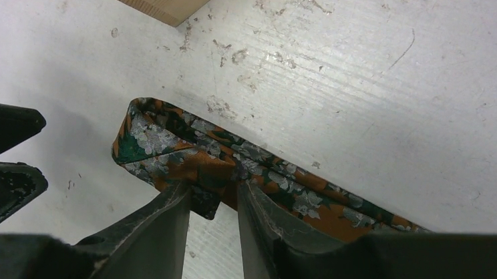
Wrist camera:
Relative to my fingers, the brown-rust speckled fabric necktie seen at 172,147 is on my left.
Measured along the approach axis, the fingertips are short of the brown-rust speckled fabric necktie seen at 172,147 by 1.4 centimeters.
